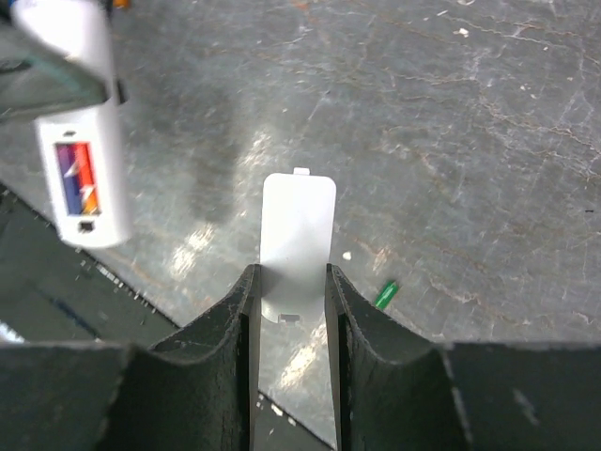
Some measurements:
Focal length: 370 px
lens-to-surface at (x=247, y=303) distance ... 0.101 m
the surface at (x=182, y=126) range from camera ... 0.330 m
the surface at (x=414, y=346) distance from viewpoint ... 0.070 m
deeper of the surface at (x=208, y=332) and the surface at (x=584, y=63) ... The surface at (x=584, y=63)
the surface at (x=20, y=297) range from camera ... 0.367 m
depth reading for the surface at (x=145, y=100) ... 0.333 m
